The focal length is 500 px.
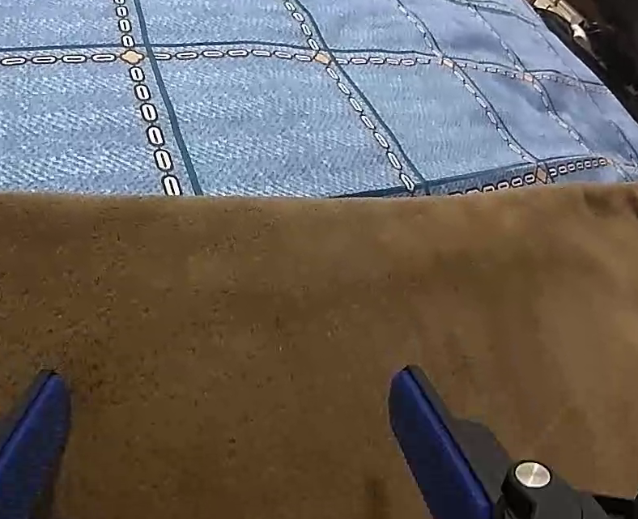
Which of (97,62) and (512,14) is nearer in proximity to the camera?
(97,62)

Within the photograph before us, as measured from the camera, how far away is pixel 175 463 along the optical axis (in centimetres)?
11.4

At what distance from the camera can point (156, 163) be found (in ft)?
0.695

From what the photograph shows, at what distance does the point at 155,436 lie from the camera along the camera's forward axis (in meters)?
0.115

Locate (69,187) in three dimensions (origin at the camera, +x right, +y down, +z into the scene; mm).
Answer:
(-101, -29, 182)

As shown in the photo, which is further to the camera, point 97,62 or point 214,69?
point 214,69

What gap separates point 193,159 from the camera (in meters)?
0.223

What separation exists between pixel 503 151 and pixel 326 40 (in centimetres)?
15.4

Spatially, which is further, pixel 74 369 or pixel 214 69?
pixel 214 69

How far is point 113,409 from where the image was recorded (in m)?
0.115

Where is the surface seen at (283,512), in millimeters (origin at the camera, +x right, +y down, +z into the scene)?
(-7, 66, 118)

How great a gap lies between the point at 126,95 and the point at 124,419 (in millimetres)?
176

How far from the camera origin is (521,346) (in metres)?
0.180

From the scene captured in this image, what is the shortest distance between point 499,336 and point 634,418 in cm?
9.1

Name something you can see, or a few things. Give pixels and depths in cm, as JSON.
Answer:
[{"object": "black chair", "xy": [632, 30], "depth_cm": 128.6}, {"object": "blue checked bedspread", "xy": [154, 30], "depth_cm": 26.9}, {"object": "brown pants", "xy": [154, 355], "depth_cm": 12.6}]

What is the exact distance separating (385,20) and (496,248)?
285 millimetres

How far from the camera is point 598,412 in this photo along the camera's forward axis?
0.180 meters

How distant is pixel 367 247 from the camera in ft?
0.566
